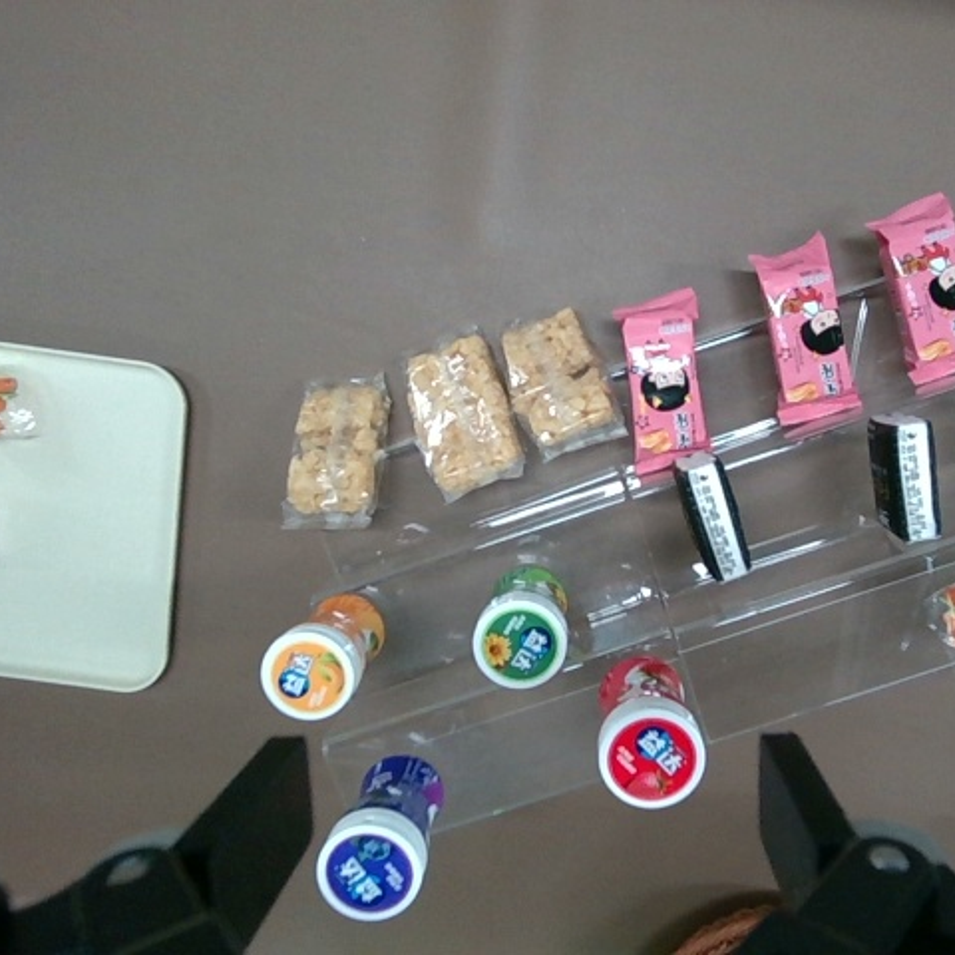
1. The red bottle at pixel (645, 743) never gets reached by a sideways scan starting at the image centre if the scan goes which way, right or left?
left
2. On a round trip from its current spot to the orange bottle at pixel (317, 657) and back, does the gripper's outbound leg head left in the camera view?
yes
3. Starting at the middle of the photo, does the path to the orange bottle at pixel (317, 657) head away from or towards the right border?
away from
